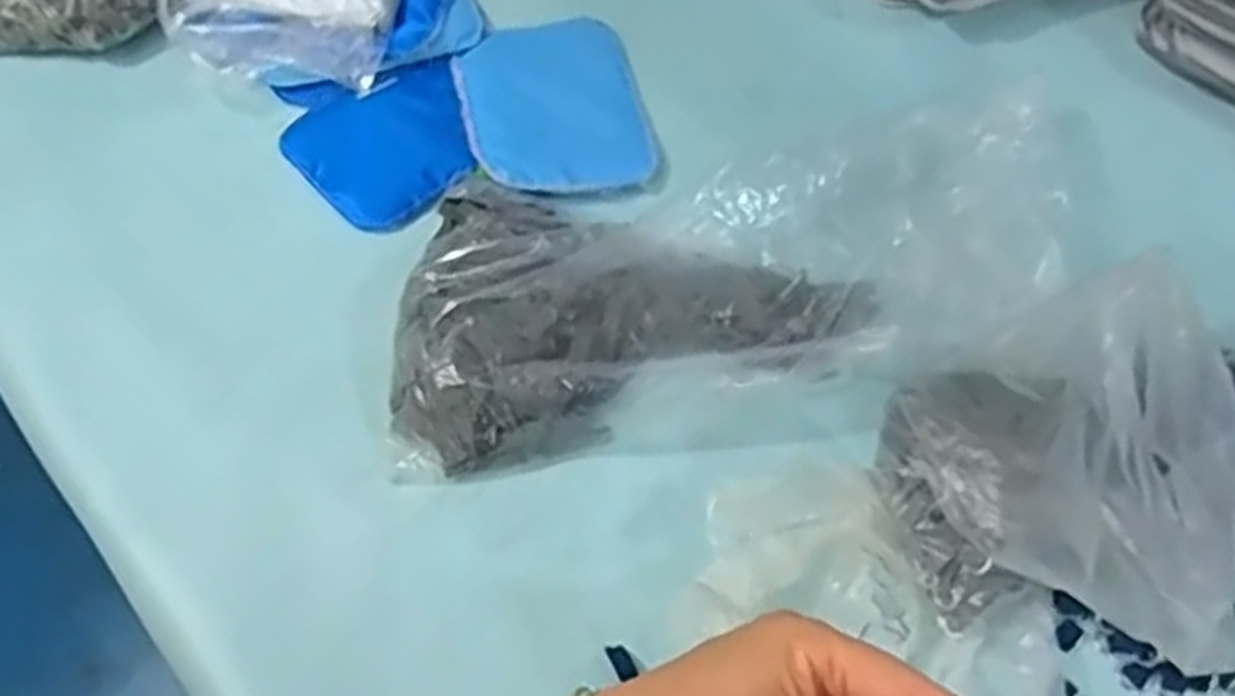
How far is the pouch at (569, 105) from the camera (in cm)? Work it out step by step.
Opposite edges: (461, 108), (646, 109)
Actual span ≈ 15.6 cm
Apparent span = √((646 − 461)² + (109 − 108)²) = 185 px
Focal length ≈ 1030 px
Depth = focal length × actual span / apparent span = 1030 × 15.6 / 185 = 86.9 cm
